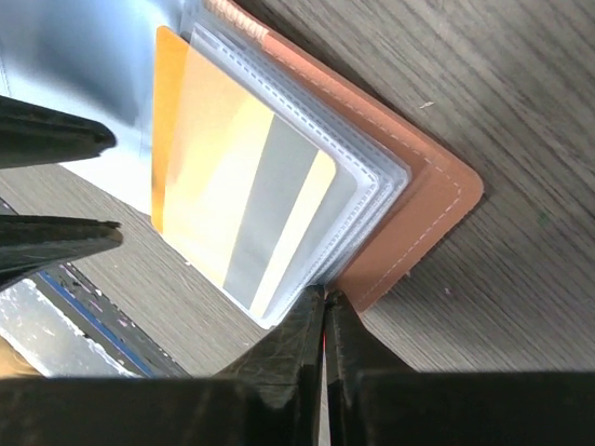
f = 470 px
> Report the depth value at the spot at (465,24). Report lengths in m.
0.080
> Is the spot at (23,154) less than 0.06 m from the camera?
no
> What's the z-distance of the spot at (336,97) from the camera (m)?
0.102
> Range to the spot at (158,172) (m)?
0.150
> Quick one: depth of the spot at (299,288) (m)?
0.140
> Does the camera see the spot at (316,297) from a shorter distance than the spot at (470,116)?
no
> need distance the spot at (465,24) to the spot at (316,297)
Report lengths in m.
0.079
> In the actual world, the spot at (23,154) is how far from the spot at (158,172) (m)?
0.039
